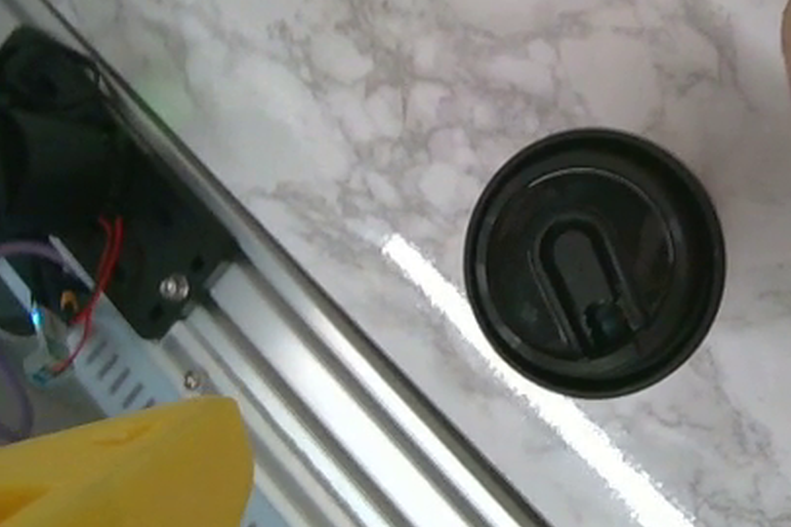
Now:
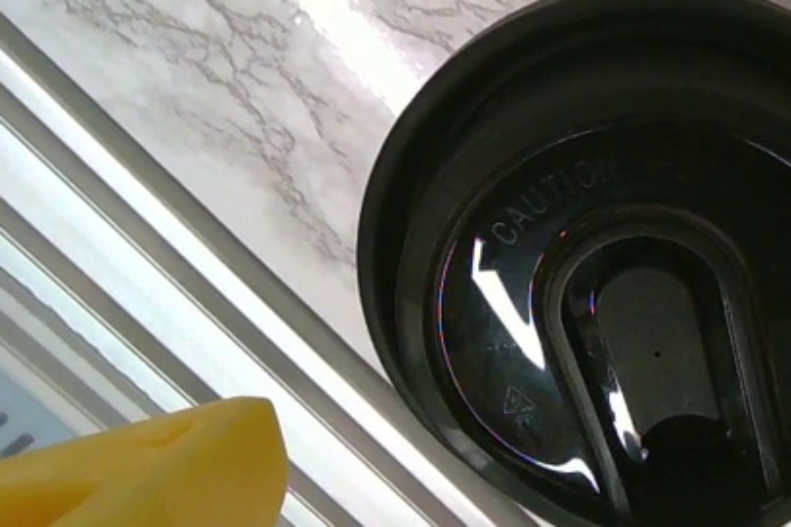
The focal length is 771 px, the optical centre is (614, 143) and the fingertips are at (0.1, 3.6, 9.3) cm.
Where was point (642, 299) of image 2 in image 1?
[573, 245]
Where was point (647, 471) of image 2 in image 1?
[587, 330]
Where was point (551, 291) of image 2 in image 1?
[534, 250]
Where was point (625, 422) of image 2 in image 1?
[574, 306]
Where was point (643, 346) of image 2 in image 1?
[576, 267]
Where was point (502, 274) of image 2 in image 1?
[515, 248]
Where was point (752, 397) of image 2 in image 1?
[624, 282]
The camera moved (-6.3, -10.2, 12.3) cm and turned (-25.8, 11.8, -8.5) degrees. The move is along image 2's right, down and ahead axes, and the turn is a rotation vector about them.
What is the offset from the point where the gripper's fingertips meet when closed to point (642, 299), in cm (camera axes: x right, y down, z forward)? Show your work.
Same point in image 1: (573, 245)
Lens distortion: small
Without the rotation = (573, 245) rotated by (25.8, -11.8, 8.5) degrees = (413, -135)
Parallax in y = -135 - 299 = -434 px
Pixels from centre = -135 - 143 = -278 px
Depth = (focal length × move down - pixels from centre × move ahead) / parallax = (771 × (-10.2) - (-278) × 12.3) / (-434) = (-7864.2 - (-3419.4)) / (-434) = -4444.8 / (-434) = 10.2 cm
Right of the camera = (x - centre x) × depth / focal length = (642 - 614) × 10.2 / 771 = 0.4 cm
Down from the camera = (y - centre y) × depth / focal length = (299 - 143) × 10.2 / 771 = 2.1 cm
Offset = (right, down, depth) - fingertips = (0.4, 2.1, 10.2) - (0.1, 3.6, 9.3) = (0.3, -1.5, 0.9) cm
Between the fingers? maybe
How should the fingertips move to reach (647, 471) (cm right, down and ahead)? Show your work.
Same point in image 1: (587, 330)
Lens distortion: small
Without the rotation = (587, 330) rotated by (25.8, -11.8, 8.5) degrees = (421, -42)
Parallax in y = -42 - 471 = -513 px
Pixels from centre = -42 - 143 = -185 px
Depth = (focal length × move down - pixels from centre × move ahead) / parallax = (771 × (-10.2) - (-185) × 12.3) / (-513) = (-7864.2 - (-2275.5)) / (-513) = -5588.7 / (-513) = 10.9 cm
Right of the camera = (x - centre x) × depth / focal length = (647 - 614) × 10.9 / 771 = 0.5 cm
Down from the camera = (y - centre y) × depth / focal length = (471 - 143) × 10.9 / 771 = 4.6 cm
Offset = (right, down, depth) - fingertips = (0.5, 4.6, 10.9) - (0.1, 3.6, 9.3) = (0.4, 1.0, 1.6) cm
Between the fingers? maybe
